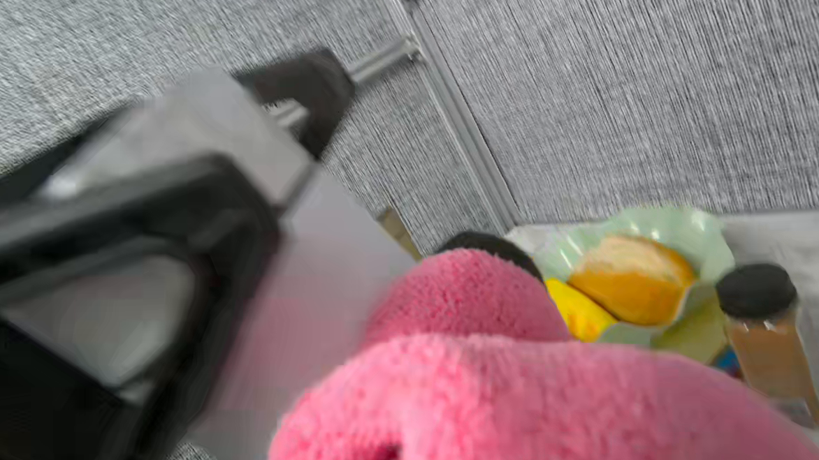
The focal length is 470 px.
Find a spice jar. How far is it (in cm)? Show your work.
Position in the image: (771, 336)
Endpoints: (743, 266), (805, 425)
Apparent size = sqrt((805 - 743)^2 + (425 - 266)^2) = 171 px
True size ≈ 11.6 cm
Depth = focal length * true size / apparent size = 470 * 11.6 / 171 = 31.9 cm
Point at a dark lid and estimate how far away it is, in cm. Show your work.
Position in the image: (757, 290)
Endpoints: (750, 265), (763, 317)
Apparent size = sqrt((763 - 750)^2 + (317 - 265)^2) = 54 px
True size ≈ 3.3 cm
Depth = focal length * true size / apparent size = 470 * 3.3 / 54 = 28.7 cm
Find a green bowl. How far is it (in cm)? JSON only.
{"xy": [687, 228], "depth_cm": 50.6}
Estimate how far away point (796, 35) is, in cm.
46.6
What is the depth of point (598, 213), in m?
0.81
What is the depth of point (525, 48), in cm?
73.8
